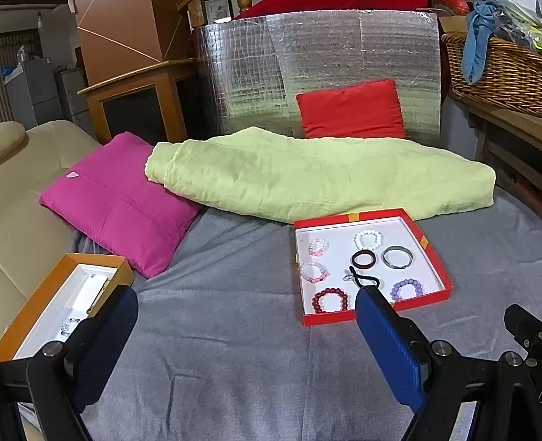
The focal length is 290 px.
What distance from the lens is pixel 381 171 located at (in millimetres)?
694

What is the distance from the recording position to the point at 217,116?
3.904 ft

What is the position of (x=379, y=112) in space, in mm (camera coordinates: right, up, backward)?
(426, 408, -1009)

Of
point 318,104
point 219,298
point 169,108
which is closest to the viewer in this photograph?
point 219,298

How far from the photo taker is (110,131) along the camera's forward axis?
3.435ft

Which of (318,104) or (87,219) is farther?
(318,104)

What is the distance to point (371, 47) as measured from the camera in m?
0.95

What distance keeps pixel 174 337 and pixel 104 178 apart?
44.2 cm

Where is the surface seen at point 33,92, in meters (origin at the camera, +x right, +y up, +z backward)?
(-3.264, 1.776, -2.702)

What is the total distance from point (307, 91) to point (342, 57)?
208 mm

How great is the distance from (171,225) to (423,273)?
22.13 inches

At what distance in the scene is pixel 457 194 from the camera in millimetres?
609

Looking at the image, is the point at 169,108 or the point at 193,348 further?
the point at 169,108

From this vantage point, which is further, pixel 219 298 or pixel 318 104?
pixel 318 104

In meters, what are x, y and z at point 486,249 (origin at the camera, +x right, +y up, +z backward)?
(0.482, -0.068, -0.509)

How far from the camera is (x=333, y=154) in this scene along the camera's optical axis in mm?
830

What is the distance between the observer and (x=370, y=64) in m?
0.99

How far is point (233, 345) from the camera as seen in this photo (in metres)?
0.42

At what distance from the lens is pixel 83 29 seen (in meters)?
0.80

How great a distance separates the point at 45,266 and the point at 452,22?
1402mm

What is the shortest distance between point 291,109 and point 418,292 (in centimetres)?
93.0

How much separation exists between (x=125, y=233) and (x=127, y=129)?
0.67 m

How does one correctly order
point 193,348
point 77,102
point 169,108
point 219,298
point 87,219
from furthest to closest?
point 77,102 > point 169,108 > point 87,219 > point 219,298 > point 193,348
